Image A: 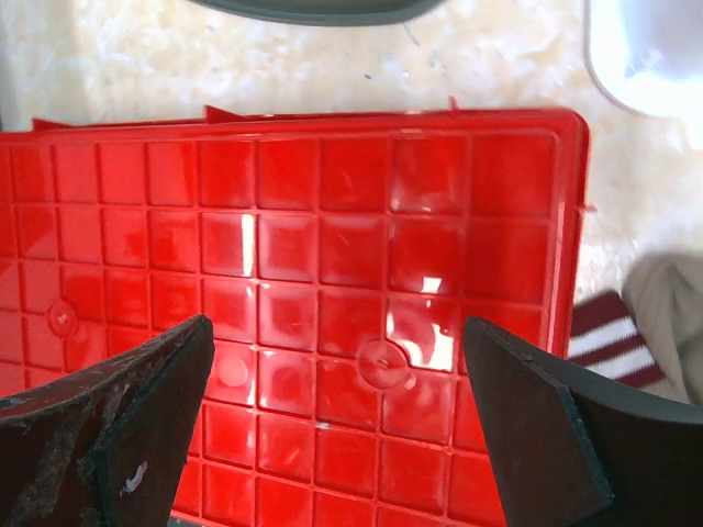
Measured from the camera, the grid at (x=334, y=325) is 9 inches away.
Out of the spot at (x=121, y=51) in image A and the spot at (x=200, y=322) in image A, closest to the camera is the spot at (x=200, y=322) in image A.
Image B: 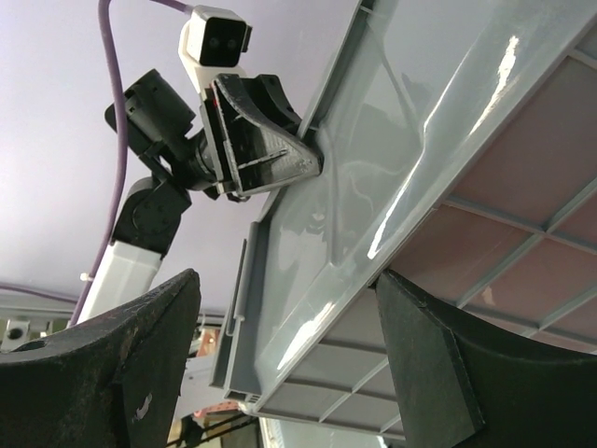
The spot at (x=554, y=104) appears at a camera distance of 4 inches.
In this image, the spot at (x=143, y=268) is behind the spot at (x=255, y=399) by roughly 6 inches.
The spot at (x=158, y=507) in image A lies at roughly 4 inches from the camera.
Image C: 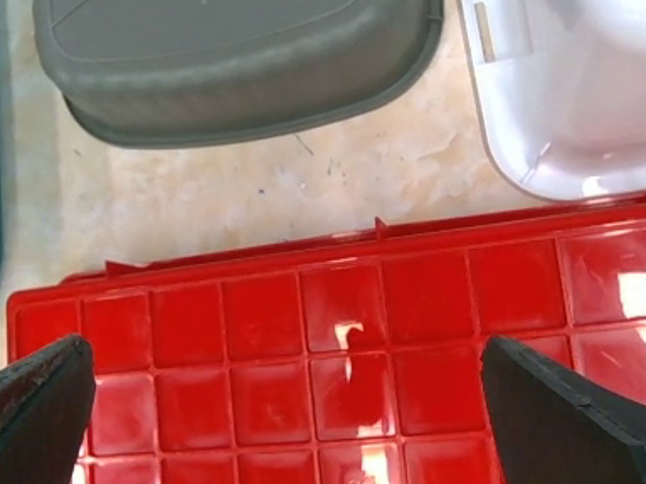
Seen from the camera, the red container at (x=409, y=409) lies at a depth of 11 inches.
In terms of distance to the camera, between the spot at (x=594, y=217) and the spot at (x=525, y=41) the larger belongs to the spot at (x=525, y=41).
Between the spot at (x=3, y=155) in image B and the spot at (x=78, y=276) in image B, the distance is 11 inches.
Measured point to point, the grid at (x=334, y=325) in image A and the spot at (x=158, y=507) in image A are 6 inches apart.
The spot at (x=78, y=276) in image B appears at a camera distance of 29 inches.
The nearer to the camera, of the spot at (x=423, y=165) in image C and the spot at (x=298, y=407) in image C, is the spot at (x=298, y=407) in image C.
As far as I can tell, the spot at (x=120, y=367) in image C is 13 inches from the camera.
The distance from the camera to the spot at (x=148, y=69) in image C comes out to 14 inches.
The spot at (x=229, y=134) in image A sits 10 inches from the camera.
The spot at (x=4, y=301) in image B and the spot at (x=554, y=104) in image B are 38 inches apart.
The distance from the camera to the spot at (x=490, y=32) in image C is 15 inches.
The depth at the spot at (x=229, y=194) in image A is 10 inches.
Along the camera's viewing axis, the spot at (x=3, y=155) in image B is 23 inches out.
